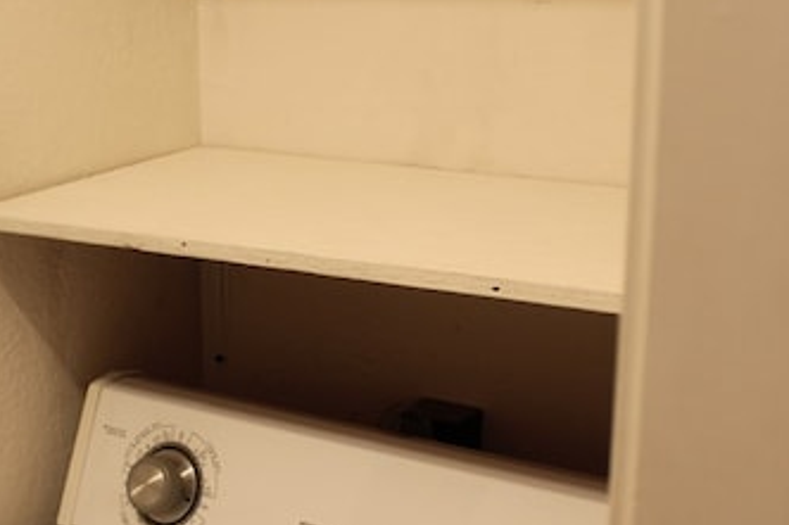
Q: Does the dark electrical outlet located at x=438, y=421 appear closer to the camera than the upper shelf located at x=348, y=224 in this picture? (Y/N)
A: N
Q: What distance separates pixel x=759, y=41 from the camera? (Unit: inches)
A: The camera is 25.2in from pixel x=759, y=41.
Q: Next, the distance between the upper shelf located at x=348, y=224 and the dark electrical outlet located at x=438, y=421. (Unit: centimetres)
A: Best guess: 30.8cm.
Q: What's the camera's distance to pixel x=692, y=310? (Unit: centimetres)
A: Somewhere near 66.4cm.
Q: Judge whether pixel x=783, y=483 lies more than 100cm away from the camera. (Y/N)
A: N
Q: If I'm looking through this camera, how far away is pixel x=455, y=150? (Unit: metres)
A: The depth is 1.426m.
